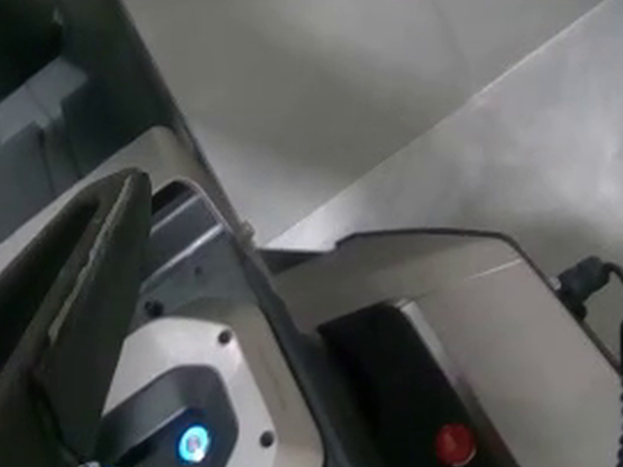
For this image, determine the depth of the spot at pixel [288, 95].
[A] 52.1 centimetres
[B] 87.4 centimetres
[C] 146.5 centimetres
B

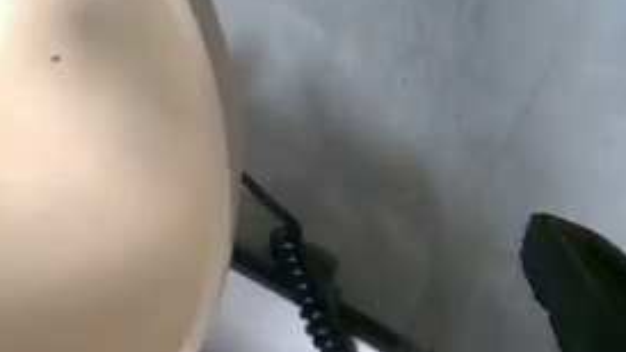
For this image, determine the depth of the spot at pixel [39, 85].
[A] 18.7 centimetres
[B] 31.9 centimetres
A

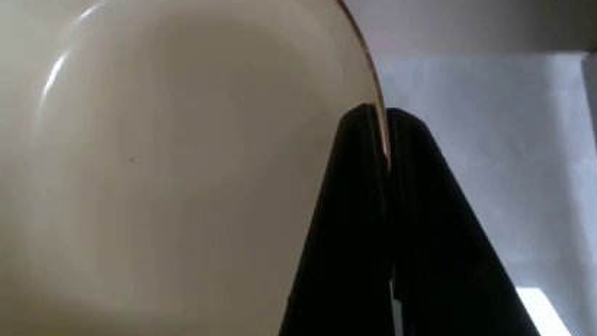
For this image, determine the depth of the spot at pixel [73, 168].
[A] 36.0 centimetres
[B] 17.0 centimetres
B

